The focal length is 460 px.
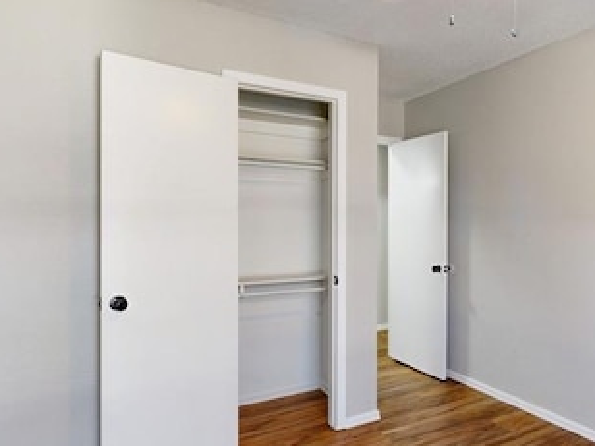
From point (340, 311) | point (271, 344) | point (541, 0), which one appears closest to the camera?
point (541, 0)

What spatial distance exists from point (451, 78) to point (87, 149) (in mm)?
2572

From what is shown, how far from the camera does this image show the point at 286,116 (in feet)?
11.4

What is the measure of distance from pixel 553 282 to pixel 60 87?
9.50 ft

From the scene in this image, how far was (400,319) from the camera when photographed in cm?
406

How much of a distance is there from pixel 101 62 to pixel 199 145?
1.80 ft

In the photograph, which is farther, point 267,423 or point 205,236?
point 267,423

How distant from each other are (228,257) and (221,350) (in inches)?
19.4

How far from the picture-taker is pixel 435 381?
142 inches

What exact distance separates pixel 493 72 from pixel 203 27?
6.62ft

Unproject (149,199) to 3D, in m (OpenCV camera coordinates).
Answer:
(-0.66, -0.11, 2.43)

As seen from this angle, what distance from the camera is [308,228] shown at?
359cm

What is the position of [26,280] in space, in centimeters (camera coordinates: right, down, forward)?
(-113, 25, 237)

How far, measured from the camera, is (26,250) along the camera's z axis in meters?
2.37

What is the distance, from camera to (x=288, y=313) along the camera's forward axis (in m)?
3.55

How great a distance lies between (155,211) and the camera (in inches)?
96.0

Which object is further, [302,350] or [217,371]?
[302,350]

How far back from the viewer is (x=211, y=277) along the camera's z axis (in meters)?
2.56

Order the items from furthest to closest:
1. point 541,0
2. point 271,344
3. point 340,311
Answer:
1. point 271,344
2. point 340,311
3. point 541,0

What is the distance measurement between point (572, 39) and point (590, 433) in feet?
8.01

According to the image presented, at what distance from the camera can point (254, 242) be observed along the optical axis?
3.47 meters

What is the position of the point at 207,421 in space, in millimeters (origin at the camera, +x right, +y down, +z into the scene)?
(-421, 1035, 2570)

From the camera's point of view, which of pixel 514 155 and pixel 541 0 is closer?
pixel 541 0
